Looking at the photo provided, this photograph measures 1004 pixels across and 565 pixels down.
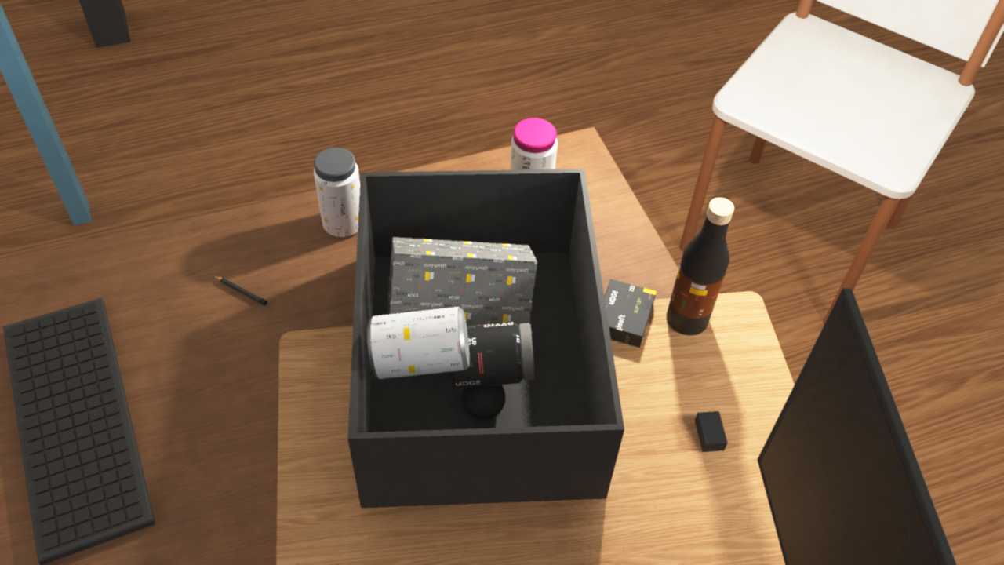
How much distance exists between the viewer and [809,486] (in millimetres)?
950

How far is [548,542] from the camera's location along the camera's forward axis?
115.0cm

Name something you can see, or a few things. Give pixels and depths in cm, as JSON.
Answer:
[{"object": "box", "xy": [627, 311], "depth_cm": 133.3}, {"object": "bottle", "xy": [701, 272], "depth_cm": 123.8}]

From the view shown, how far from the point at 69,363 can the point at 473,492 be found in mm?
562

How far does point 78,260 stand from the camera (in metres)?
1.39

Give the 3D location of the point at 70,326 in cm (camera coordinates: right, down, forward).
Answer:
(-58.2, 6.0, 130.5)

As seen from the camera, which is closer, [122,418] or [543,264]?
[122,418]

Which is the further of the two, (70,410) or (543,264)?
(543,264)

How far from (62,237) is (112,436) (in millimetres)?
1294

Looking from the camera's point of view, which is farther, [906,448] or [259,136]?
[259,136]

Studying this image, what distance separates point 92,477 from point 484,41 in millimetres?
1968

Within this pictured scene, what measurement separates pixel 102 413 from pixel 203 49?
1799 millimetres

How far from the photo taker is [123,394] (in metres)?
1.24

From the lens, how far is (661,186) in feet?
8.17

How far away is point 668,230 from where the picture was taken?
7.863 ft

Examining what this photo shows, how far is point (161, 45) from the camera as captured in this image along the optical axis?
2.78 metres

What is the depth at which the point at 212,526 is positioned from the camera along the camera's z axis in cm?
115.0

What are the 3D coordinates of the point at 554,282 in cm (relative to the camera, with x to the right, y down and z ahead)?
(7.6, 0.1, 139.2)
